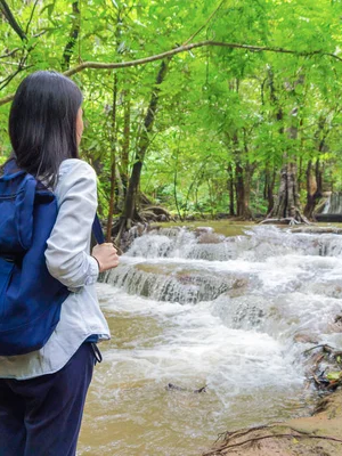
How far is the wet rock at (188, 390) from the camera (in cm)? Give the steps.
Edge pixels: (165, 387), (206, 389)
Actual size: about 37.3 cm
Apparent size = sqrt((206 - 165)^2 + (389 - 387)^2) = 41 px
Focal length: about 420 px
Distance from the camera = focal length * actual size / apparent size = 420 * 37.3 / 41 = 382.1 cm
